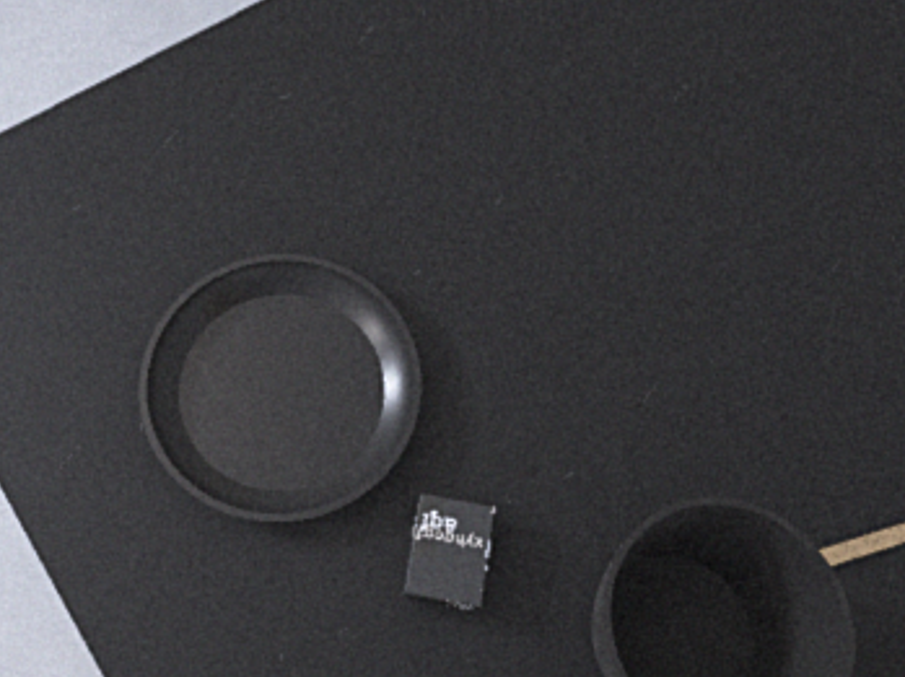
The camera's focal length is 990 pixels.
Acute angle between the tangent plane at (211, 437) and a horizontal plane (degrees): 0
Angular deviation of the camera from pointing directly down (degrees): 22
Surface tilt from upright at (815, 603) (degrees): 8
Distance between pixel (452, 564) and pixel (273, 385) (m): 0.16
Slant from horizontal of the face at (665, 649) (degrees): 0
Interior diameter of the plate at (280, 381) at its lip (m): 0.17
